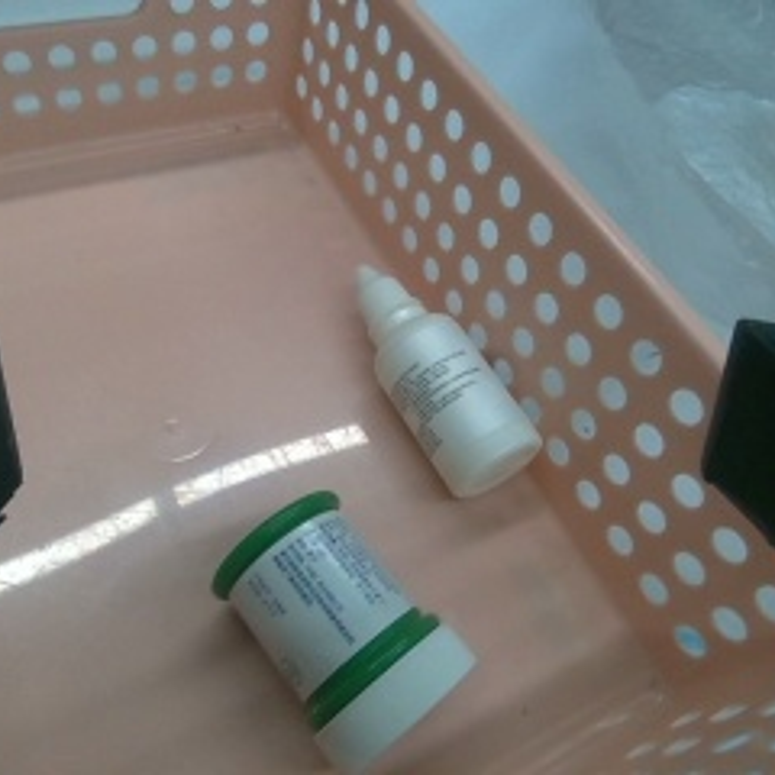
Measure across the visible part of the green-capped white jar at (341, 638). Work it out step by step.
Real size ~ 5.4 cm
Edge pixels: (248, 533), (415, 721)
Size in pixels = sqrt((415 - 248)**2 + (721 - 533)**2) = 251 px
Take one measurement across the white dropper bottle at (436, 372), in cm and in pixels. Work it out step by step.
Real size ~ 2.9 cm
Edge pixels: (395, 403), (473, 345)
Size in pixels = sqrt((473 - 395)**2 + (403 - 345)**2) = 97 px
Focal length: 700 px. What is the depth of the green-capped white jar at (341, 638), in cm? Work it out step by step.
Distance from the camera = focal length * real size / size in pixels = 700 * 5.4 / 251 = 15.1 cm
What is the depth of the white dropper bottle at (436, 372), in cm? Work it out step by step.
Distance from the camera = focal length * real size / size in pixels = 700 * 2.9 / 97 = 20.9 cm
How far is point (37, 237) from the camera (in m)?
0.248
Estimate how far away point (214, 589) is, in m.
0.169
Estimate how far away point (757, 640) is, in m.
0.162
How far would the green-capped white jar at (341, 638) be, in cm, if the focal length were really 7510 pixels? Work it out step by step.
Distance from the camera = focal length * real size / size in pixels = 7510 * 5.4 / 251 = 161.6 cm
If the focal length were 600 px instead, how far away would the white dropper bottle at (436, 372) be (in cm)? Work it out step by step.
Distance from the camera = focal length * real size / size in pixels = 600 * 2.9 / 97 = 17.9 cm
